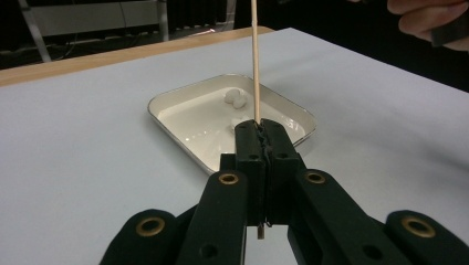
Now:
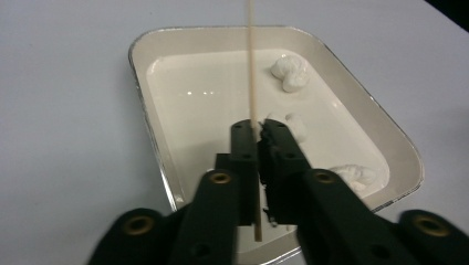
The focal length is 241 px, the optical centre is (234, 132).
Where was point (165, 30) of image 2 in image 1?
[161, 95]
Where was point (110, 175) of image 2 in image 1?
[164, 168]
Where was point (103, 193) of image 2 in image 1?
[165, 176]
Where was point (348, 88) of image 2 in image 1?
[269, 96]
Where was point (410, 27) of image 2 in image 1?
[300, 52]
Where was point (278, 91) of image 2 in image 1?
[232, 109]
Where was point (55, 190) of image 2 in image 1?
[143, 180]
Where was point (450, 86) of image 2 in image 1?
[330, 80]
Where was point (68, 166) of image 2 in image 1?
[142, 170]
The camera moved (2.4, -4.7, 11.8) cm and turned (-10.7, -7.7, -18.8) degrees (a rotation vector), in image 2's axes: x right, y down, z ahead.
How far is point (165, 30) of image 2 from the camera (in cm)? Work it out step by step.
In image 1: (161, 95)
Lens distortion: small
Corrected for the turn = (161, 95) rotated by (10.7, 7.7, 18.8) degrees = (215, 32)
Parallax in x = 215 - 165 = 50 px
Pixels from centre = 215 - 234 = -19 px
Depth = (focal length · move right - pixels from centre · move ahead) / parallax = (241 · 2.4 - (-19) · 11.8) / 50 = (578.4 - (-224.2)) / 50 = 802.6 / 50 = 16.1 cm
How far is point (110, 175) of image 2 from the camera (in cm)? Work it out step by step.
In image 1: (164, 168)
Lens distortion: small
Corrected for the turn = (164, 168) rotated by (10.7, 7.7, 18.8) degrees = (197, 105)
Parallax in x = 197 - 110 = 87 px
Pixels from centre = 197 - 234 = -37 px
Depth = (focal length · move right - pixels from centre · move ahead) / parallax = (241 · 2.4 - (-37) · 11.8) / 87 = (578.4 - (-436.6)) / 87 = 1015 / 87 = 11.7 cm
